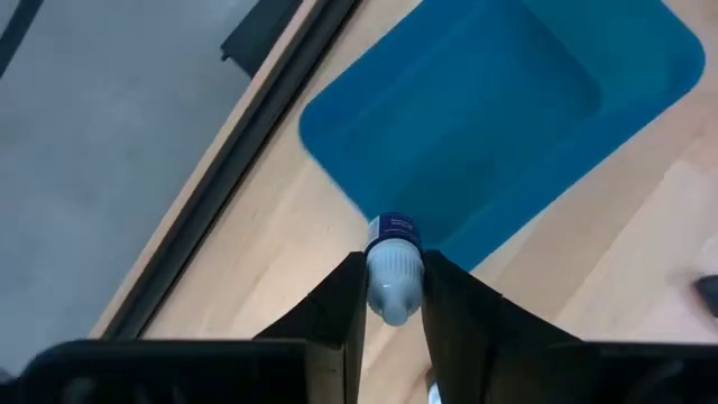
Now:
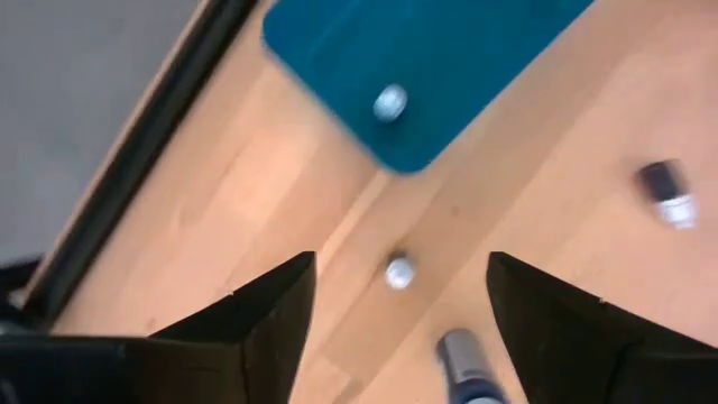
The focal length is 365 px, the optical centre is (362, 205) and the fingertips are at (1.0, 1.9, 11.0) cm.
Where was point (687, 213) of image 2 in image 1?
out of view
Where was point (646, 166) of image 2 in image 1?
[700, 279]
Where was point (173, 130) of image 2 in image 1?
[199, 246]
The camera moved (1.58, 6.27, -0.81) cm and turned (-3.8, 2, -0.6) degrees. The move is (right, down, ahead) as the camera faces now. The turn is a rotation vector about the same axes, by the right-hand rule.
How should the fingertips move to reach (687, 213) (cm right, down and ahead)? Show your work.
In image 1: out of view, so can't triangulate
Depth ~ 25.9 cm
Right of the camera ~ 23.4 cm
Down from the camera ~ 0.6 cm
Offset = (right, down, depth) - fingertips = (23.4, 0.6, 25.9) - (1.0, 1.9, 11.0) = (22.4, -1.3, 14.9) cm
Between the fingers? no
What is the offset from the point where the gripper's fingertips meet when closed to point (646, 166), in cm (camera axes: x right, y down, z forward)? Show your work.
In image 1: (700, 279)
Lens distortion: small
Without the rotation = (700, 279) rotated by (3.8, -2, 0.6) degrees = (673, 256)
Disparity in y = 256 - 166 = 90 px
Pixels from centre = 256 - 205 = 51 px
Depth = (focal length * move down - pixels from centre * move ahead) / disparity = (365 * 6.27 - 51 * (-0.81)) / 90 = (2288.55 - (-41.31)) / 90 = 2329.86 / 90 = 25.9 cm
Right of the camera ~ 20.5 cm
Down from the camera ~ -2.8 cm
Offset = (right, down, depth) - fingertips = (20.5, -2.8, 25.9) - (1.0, 1.9, 11.0) = (19.5, -4.7, 14.9) cm
Between the fingers? no
